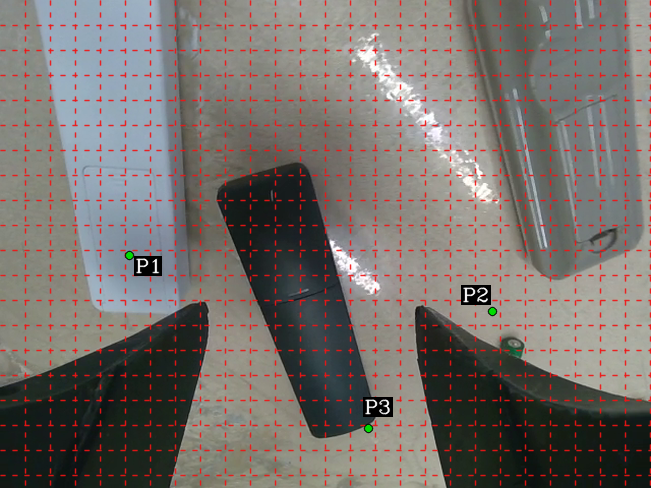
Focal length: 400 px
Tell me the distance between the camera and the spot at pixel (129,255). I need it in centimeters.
15.1 cm
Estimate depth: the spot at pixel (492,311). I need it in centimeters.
20.7 cm
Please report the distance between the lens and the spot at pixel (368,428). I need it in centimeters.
23.8 cm
